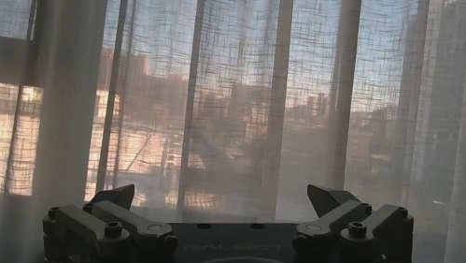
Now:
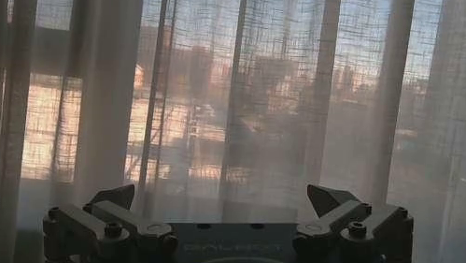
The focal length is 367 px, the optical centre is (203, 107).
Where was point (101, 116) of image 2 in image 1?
[58, 122]
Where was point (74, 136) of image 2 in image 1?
[31, 143]
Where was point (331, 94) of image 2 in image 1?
[286, 98]
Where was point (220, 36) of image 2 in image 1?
[179, 42]
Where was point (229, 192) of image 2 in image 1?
[188, 197]
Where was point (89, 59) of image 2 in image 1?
[47, 64]
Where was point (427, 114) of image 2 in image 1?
[378, 117]
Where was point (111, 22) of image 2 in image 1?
[70, 28]
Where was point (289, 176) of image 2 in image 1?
[248, 180]
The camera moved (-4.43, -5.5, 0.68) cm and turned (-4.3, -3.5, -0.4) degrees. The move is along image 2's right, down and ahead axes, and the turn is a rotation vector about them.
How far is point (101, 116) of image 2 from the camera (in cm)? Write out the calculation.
In image 1: (58, 122)
Lens distortion: small
With the camera's turn undone = (58, 122) rotated by (4.3, 3.5, 0.4) degrees = (83, 93)
Disparity in y = 93 - 116 = -23 px
Pixels from centre = 93 - 107 = -14 px
Depth = (focal length · move down - pixels from centre · move ahead) / disparity = (367 · (-5.5) - (-14) · 0.68) / (-23) = (-2018.5 - (-9.52)) / (-23) = -2008.98 / (-23) = 87.3 cm
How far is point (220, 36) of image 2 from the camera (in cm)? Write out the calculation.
In image 1: (179, 42)
Lens distortion: small
With the camera's turn undone = (179, 42) rotated by (4.3, 3.5, 0.4) degrees = (202, 13)
Disparity in y = 13 - 36 = -23 px
Pixels from centre = 13 - 107 = -94 px
Depth = (focal length · move down - pixels from centre · move ahead) / disparity = (367 · (-5.5) - (-94) · 0.68) / (-23) = (-2018.5 - (-63.92)) / (-23) = -1954.58 / (-23) = 85.0 cm
